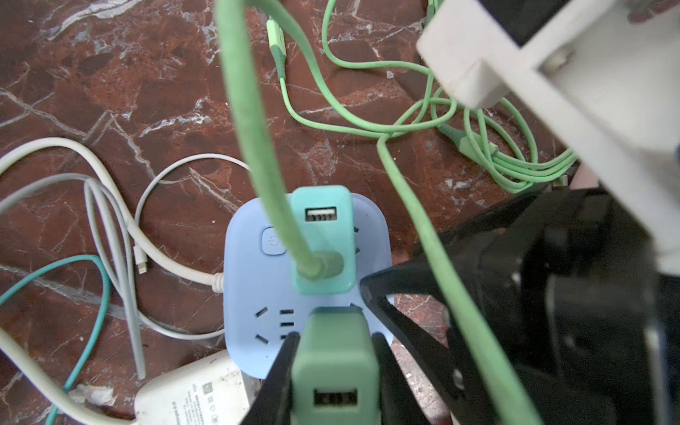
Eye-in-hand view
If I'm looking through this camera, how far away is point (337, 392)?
6.8 cm
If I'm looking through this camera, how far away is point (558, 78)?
6.5 cm
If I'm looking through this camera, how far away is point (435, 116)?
17.5 cm
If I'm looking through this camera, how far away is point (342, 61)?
18.2 cm
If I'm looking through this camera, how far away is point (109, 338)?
16.7 cm
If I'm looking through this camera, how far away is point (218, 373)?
13.8 cm
